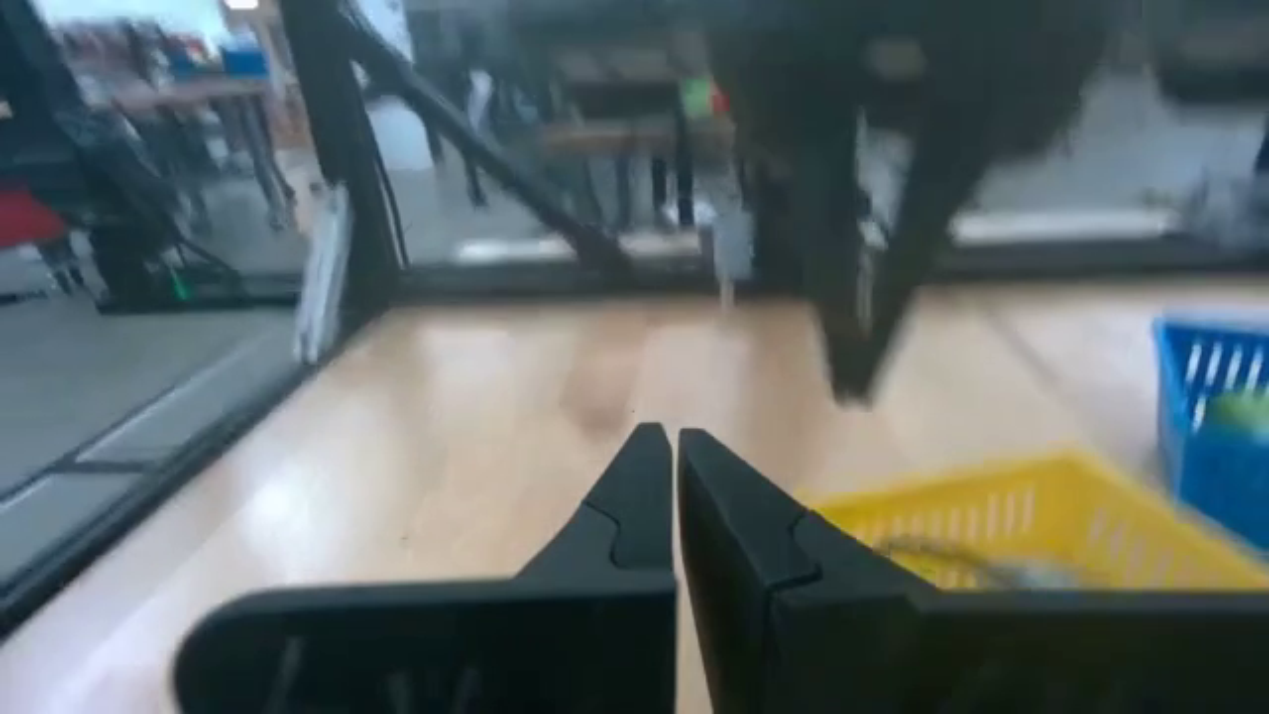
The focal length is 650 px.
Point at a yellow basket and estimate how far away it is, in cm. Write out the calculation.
Position in the image: (1051, 512)
Endpoints: (1038, 562), (1058, 455)
Size in the image = √((1058 - 1038)² + (562 - 455)²) = 109 px
Actual size ≈ 3.8 cm
Distance = focal length × actual size / size in the image = 650 × 3.8 / 109 = 22.7 cm
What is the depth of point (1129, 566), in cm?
20.1
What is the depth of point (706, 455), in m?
0.091
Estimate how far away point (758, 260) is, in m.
0.531
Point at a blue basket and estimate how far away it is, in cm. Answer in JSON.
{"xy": [1214, 356], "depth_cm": 29.6}
